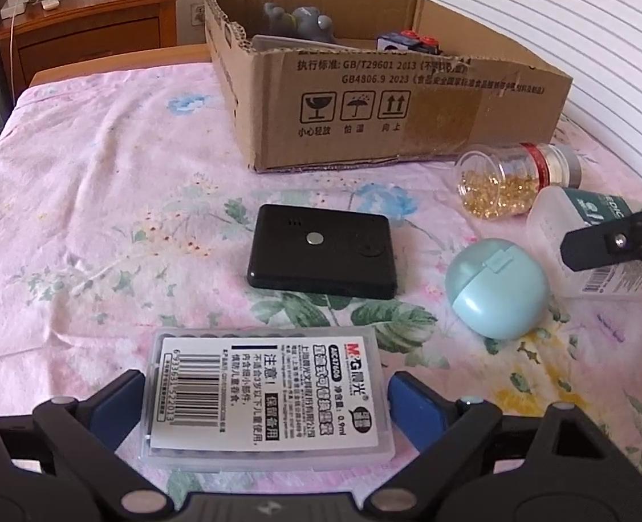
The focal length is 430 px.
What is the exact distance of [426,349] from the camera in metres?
0.176

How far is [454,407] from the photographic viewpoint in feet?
0.352

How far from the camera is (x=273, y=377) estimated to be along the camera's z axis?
0.486ft

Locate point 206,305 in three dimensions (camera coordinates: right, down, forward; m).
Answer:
(-0.049, 0.019, 0.177)

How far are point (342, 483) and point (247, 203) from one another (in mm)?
147

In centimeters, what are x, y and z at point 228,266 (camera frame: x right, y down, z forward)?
(-4.3, 0.2, 19.4)

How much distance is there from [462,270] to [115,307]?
0.155 m

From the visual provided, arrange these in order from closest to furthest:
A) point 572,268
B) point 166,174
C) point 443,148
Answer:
point 572,268, point 166,174, point 443,148

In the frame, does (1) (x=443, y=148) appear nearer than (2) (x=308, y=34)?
Yes

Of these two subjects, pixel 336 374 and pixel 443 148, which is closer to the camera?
pixel 336 374

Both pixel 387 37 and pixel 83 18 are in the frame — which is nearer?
pixel 387 37

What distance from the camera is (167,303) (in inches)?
6.89

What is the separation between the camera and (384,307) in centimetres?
18.9

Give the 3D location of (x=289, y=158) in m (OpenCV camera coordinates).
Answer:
(-0.017, -0.059, 0.243)

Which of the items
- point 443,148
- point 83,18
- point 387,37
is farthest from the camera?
point 83,18

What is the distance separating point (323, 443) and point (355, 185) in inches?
6.19

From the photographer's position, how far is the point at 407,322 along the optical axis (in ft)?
0.609

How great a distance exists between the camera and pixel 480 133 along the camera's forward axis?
0.903 ft

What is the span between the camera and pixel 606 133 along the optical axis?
18.39 inches

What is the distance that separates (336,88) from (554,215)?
13.3cm

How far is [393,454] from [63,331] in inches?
5.56

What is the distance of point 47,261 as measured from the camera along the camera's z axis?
18.0 centimetres

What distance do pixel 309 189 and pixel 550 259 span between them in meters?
0.137
